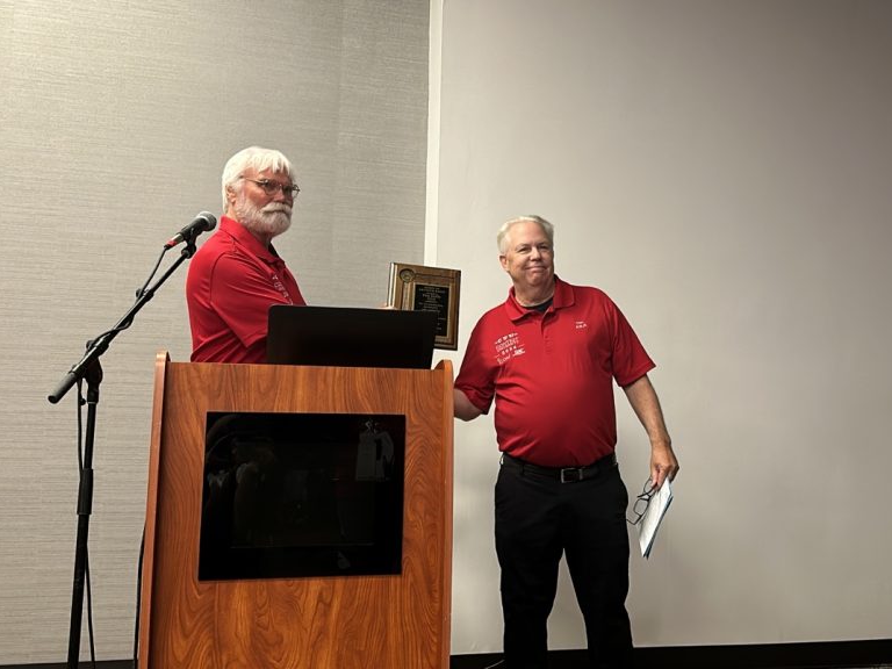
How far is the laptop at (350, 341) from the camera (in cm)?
186.4
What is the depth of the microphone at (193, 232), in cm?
211.7
